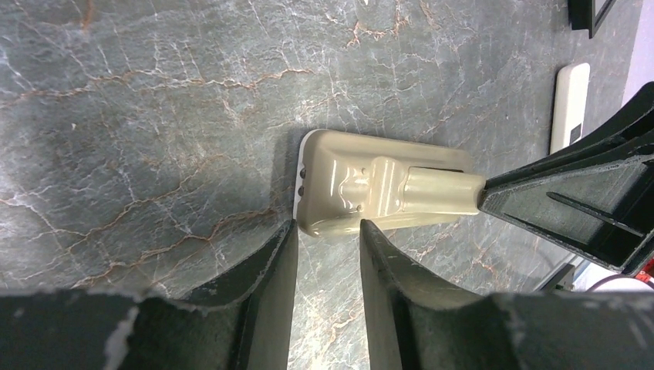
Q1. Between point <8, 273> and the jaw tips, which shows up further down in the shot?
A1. point <8, 273>

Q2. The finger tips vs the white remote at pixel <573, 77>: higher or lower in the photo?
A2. lower

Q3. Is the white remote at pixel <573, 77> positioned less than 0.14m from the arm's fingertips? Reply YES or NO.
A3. NO

